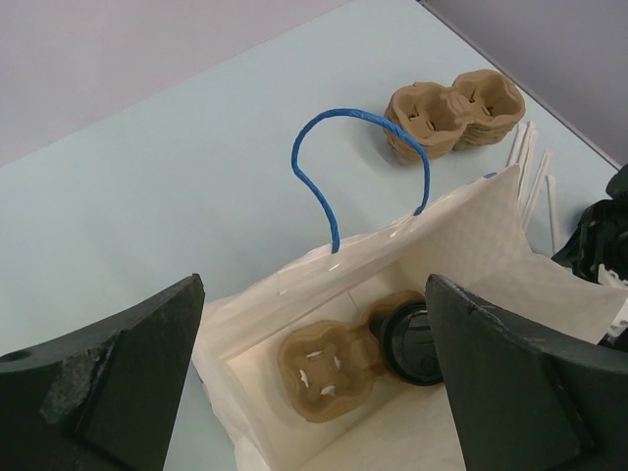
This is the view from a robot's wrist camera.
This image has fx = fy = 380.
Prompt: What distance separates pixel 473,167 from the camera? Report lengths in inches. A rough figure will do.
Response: 25

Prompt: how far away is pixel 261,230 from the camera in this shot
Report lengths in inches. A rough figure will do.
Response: 22

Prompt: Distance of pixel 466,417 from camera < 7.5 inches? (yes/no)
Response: Yes.

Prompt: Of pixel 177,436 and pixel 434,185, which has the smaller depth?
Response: pixel 177,436

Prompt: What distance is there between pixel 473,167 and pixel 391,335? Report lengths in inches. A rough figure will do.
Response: 15

